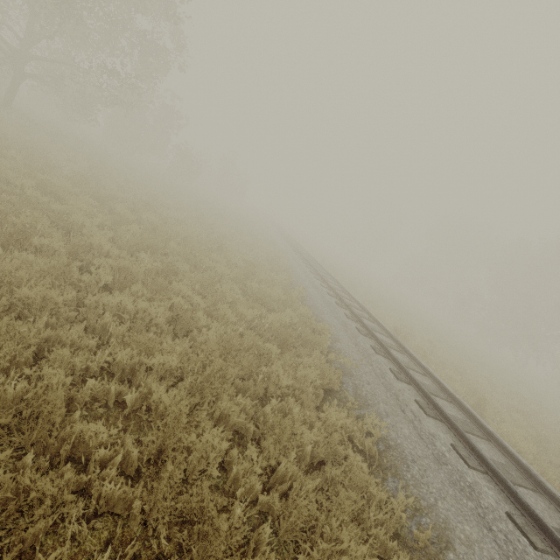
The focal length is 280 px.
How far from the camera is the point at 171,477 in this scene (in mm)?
2746

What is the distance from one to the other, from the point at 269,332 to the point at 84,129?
32.7 meters

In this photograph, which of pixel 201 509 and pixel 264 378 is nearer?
pixel 201 509

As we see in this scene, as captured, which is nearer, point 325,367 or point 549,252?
point 325,367

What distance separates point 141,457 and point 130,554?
0.88m

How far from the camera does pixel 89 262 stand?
5.84 metres

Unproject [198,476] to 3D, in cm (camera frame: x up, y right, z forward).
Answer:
(-212, -88, 303)

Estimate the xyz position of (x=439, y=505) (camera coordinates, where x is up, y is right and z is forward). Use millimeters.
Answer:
(-3222, 2283, 4004)

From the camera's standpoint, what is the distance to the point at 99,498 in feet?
8.04

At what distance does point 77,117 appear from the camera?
79.0 ft

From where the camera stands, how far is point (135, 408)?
354 centimetres

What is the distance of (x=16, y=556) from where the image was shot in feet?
6.60

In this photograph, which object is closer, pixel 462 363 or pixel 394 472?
pixel 394 472

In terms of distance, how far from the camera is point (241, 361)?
4980 mm

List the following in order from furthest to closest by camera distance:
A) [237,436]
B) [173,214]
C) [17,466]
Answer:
[173,214] → [237,436] → [17,466]

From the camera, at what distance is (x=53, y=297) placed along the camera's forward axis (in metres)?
4.13

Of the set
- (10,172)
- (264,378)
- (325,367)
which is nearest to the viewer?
(264,378)

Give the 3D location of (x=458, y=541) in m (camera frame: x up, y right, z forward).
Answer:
(-3.34, 2.28, 3.58)

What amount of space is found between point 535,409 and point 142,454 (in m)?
17.8

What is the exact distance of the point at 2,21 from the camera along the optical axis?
594 inches
